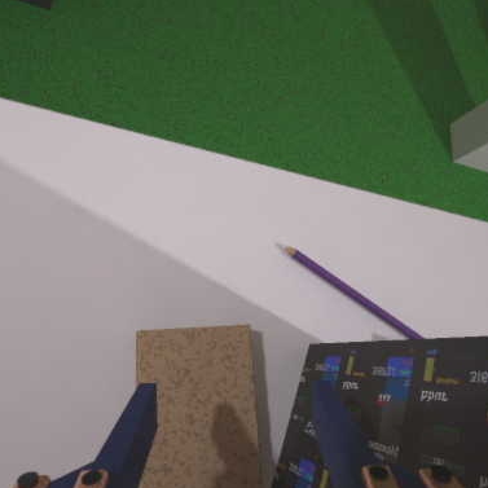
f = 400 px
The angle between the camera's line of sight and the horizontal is 65°.
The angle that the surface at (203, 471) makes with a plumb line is 90°.
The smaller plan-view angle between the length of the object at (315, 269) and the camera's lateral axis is 30°.
